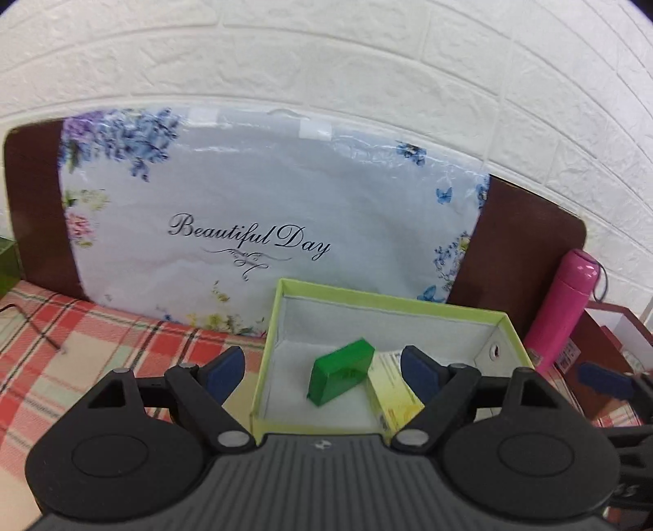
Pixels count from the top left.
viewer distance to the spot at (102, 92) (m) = 0.227
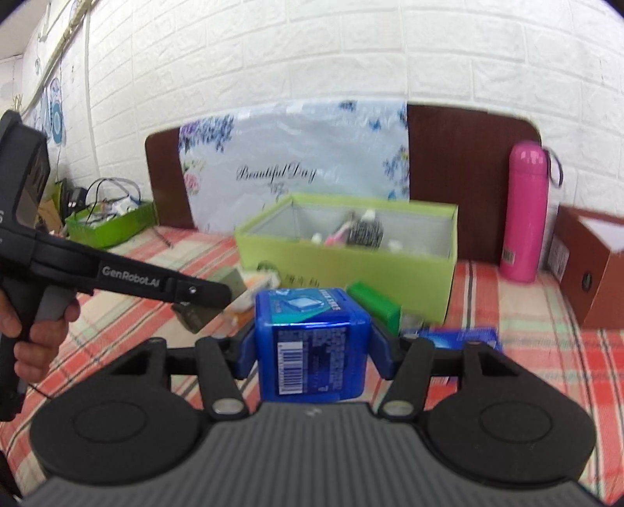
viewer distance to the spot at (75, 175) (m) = 0.933
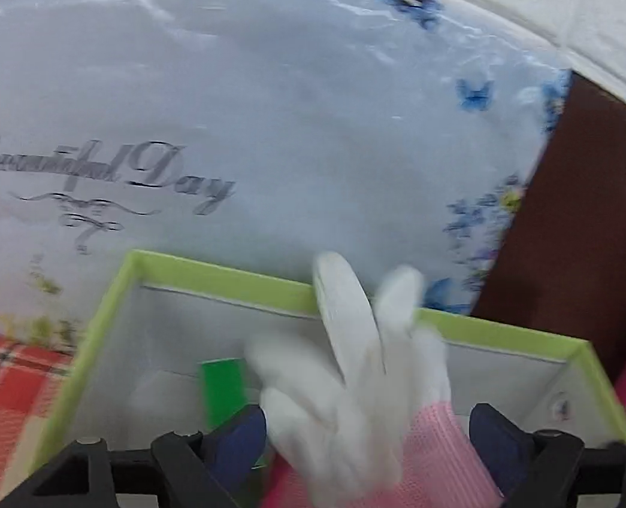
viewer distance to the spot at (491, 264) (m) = 0.256
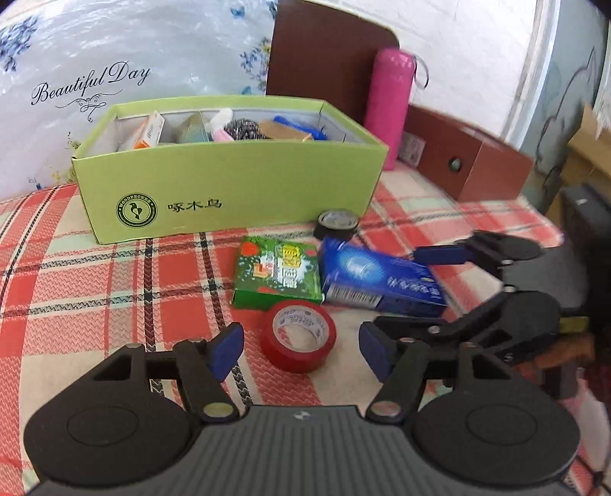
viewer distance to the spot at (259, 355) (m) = 0.174
